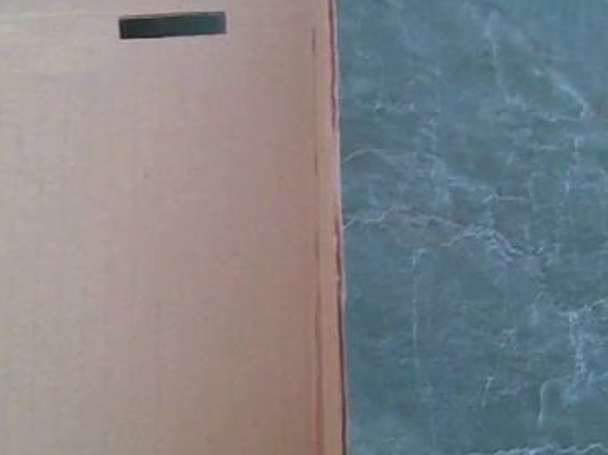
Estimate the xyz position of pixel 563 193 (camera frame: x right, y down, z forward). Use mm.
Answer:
(81, -11, 202)

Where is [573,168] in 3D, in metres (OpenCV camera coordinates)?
(0.086, -0.019, 0.206)

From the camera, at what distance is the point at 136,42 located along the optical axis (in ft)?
0.534

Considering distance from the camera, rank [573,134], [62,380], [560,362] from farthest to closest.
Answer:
1. [573,134]
2. [560,362]
3. [62,380]

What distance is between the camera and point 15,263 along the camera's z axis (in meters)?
0.142

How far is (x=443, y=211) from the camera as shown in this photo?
184mm

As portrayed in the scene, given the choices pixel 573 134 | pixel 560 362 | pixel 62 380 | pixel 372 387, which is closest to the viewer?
pixel 62 380

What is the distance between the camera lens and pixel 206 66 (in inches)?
6.47

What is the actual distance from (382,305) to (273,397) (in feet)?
0.134

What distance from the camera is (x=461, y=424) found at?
0.166 metres

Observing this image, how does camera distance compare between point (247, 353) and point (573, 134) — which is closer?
point (247, 353)

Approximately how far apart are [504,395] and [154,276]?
0.320 ft

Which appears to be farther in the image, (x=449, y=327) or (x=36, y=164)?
(x=449, y=327)

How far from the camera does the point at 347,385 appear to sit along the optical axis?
15.8 cm

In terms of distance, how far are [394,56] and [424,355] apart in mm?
88

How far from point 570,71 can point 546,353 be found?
98 mm

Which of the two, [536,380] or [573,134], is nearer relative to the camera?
[536,380]

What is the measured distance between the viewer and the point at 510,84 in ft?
0.679

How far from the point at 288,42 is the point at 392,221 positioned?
0.054 metres

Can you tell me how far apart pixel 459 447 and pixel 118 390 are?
0.086 meters

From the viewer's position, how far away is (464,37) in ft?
0.676

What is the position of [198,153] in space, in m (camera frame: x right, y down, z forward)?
(-0.025, -0.017, 0.157)

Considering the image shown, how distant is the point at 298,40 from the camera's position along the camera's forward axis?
17.1 centimetres
